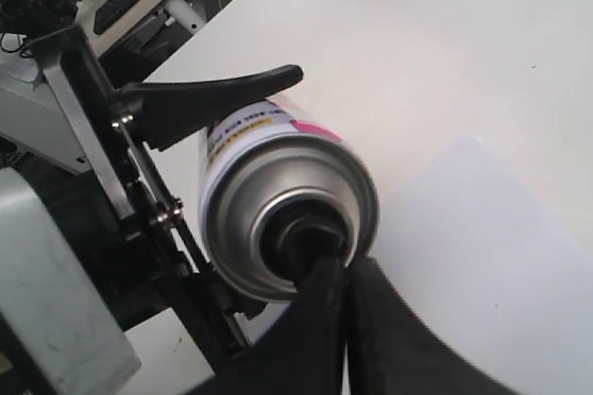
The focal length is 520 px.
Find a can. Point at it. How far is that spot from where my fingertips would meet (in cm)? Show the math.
Where the fingertips would meet: pixel (346, 322), depth ≈ 12.0 cm
Can: pixel (274, 165), depth ≈ 16.9 cm
Ahead = object depth - fingertip depth = 16.9 - 12.0 = 4.9 cm
Right of the fingertips ≈ -2.2 cm
Down from the fingertips ≈ -3.7 cm
Distance = √(ahead² + right² + down²) = √(4.9² + (-2.2)² + (-3.7)²) = 6.5 cm
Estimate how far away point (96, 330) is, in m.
0.162
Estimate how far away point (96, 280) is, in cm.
20.6
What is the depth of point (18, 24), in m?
1.688
